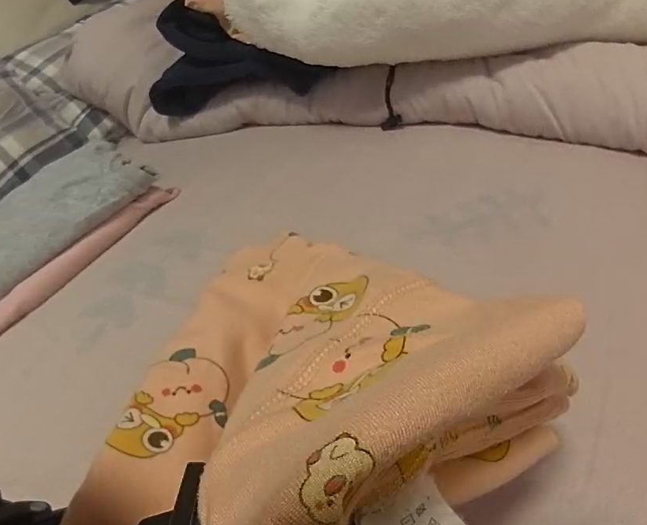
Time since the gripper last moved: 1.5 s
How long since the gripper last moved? The gripper last moved 1.5 s ago.
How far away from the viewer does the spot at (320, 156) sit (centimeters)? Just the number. 47.7
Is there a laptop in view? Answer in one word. No
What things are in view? A peach-coloured printed garment, other folded fabrics, a dark cloth, a plaid fabric and pale bedding are in view.
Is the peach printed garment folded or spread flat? Folded, in layers
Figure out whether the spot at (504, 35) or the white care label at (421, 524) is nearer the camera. white care label at (421, 524)
